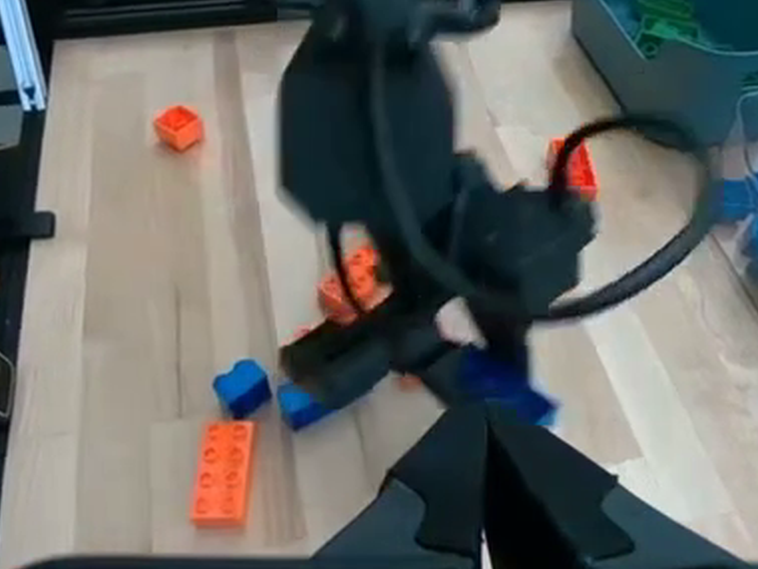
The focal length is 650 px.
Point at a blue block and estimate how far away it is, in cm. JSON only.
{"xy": [242, 386], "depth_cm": 43.1}
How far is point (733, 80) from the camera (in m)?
0.556
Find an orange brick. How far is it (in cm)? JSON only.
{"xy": [178, 126], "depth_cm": 57.7}
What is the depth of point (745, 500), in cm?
43.8
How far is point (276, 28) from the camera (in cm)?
70.7
